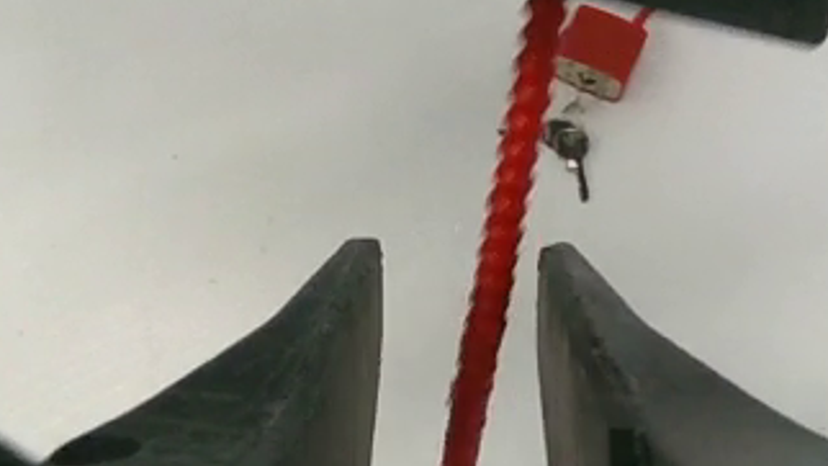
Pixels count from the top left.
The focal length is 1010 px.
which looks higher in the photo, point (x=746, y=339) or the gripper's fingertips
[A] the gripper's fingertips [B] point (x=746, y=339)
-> A
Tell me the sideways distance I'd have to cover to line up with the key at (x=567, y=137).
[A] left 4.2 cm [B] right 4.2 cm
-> B
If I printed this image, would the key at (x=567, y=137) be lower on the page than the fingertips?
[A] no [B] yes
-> A
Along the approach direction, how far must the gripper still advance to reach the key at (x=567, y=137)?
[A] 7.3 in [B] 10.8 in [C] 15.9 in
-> A
